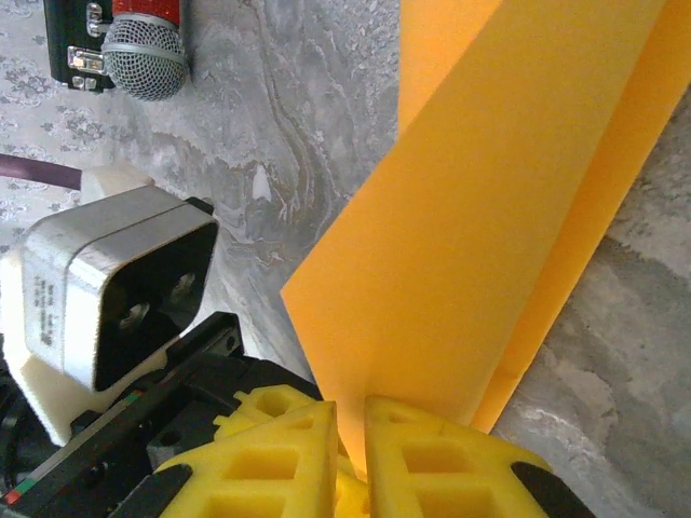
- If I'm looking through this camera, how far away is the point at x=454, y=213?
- 69 mm
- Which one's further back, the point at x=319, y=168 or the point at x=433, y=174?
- The point at x=319, y=168
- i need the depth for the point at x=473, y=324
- 74 mm
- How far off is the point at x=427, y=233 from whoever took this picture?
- 72 mm
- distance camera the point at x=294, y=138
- 179 mm
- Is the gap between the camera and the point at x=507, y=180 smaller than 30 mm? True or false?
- False
